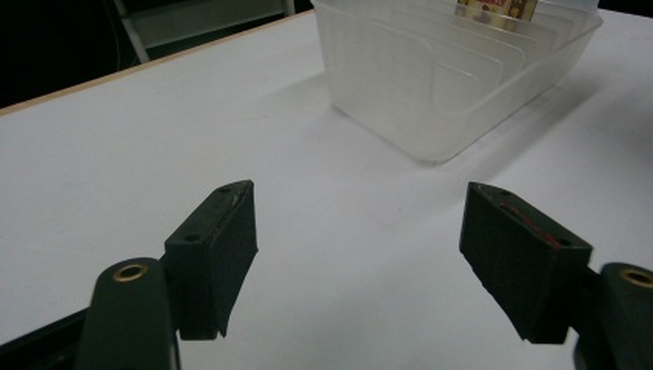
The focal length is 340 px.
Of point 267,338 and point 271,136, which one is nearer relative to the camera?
point 267,338

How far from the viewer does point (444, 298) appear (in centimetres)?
17.9

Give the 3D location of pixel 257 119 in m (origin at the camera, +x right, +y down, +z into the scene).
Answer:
(-0.062, -0.060, 0.303)

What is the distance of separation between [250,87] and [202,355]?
0.257m

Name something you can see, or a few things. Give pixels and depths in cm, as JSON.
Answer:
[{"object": "ribbed tray", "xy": [447, 85], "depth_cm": 31.4}]

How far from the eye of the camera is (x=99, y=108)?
33.2 cm

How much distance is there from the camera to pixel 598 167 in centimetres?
24.0

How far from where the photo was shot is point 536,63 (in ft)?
0.807

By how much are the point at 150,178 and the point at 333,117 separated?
0.517 ft

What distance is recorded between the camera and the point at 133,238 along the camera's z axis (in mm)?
218

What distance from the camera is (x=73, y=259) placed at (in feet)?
0.686

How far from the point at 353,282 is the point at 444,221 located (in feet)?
0.240

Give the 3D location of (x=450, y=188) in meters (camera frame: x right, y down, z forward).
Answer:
(0.086, 0.002, 0.232)

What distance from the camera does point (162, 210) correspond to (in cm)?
23.4

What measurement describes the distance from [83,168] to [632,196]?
404 mm

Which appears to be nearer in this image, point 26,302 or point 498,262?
point 498,262

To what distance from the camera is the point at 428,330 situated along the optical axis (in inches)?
6.61

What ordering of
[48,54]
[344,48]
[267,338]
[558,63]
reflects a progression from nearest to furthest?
[267,338], [344,48], [558,63], [48,54]
